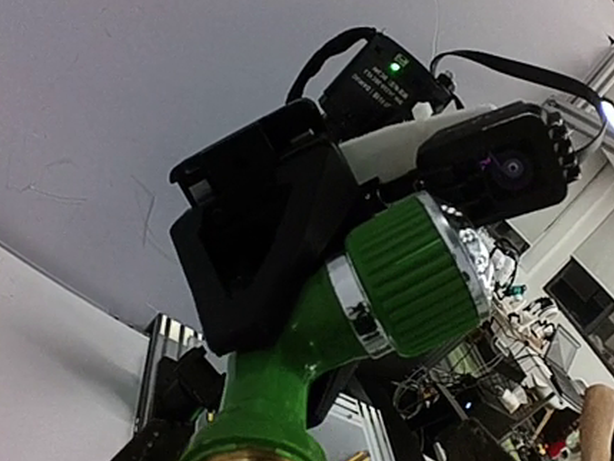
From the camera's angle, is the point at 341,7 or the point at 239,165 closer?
the point at 239,165

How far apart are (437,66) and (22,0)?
2.006 feet

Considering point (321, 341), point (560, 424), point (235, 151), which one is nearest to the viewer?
point (321, 341)

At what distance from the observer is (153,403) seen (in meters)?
0.693

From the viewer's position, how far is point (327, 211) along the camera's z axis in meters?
0.146

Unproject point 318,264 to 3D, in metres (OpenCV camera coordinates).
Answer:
(0.003, 0.009, 0.134)

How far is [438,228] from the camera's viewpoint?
114 millimetres

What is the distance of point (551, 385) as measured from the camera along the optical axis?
2999 mm

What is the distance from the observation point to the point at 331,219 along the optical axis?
0.480 feet

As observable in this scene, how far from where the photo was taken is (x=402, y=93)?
0.238 m

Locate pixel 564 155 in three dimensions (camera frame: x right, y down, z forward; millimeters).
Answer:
(88, -24, 149)

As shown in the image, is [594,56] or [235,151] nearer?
[235,151]

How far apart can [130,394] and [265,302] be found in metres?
0.668

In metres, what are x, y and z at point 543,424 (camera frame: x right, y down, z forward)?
(1.892, 1.605, 3.439)

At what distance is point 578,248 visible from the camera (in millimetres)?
4866

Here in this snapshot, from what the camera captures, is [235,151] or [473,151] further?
[235,151]

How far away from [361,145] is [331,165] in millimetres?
28

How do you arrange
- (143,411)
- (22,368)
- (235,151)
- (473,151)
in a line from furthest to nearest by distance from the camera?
(143,411)
(22,368)
(235,151)
(473,151)

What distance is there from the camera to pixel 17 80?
23.79 inches

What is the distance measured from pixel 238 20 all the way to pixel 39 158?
1.208 feet

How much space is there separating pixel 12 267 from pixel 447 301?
76.7 cm

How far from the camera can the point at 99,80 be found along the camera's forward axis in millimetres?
627

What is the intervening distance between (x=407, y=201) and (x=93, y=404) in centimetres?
65.0
